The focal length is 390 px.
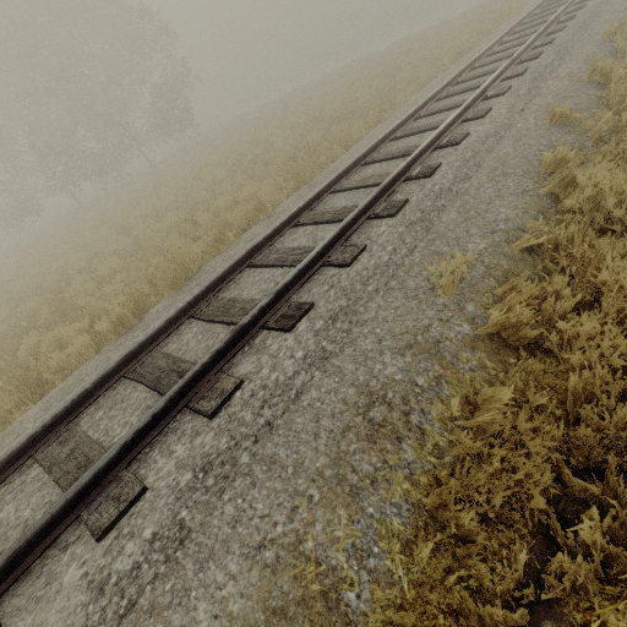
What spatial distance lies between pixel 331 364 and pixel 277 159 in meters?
11.9

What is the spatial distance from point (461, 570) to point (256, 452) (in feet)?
5.51

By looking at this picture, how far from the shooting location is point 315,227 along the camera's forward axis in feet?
21.2

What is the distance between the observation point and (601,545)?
216 cm

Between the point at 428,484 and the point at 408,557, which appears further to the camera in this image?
the point at 428,484

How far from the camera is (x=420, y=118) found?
9.39 meters

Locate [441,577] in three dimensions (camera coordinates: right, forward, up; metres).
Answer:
(0.79, 2.41, -1.64)

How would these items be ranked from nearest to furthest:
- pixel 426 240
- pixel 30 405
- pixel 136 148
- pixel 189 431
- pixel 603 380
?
pixel 603 380 < pixel 189 431 < pixel 426 240 < pixel 30 405 < pixel 136 148

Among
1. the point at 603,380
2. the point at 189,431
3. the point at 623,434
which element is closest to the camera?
the point at 623,434

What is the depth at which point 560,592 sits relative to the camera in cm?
221

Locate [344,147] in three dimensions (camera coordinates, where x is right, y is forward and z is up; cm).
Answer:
(92, 1188, 495)

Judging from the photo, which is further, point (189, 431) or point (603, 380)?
point (189, 431)

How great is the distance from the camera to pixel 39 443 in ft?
14.0

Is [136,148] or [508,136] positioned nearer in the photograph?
[508,136]

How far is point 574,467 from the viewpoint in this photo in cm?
265

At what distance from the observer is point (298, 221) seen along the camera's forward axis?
686 centimetres

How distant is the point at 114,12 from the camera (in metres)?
28.0

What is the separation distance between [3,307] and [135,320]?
9.74 metres

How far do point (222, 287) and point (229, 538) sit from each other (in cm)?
377

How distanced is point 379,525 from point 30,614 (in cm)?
252

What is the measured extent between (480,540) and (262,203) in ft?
25.0

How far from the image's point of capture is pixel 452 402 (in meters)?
3.18

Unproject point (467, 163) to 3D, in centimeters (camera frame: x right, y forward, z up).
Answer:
(239, 623, 233)
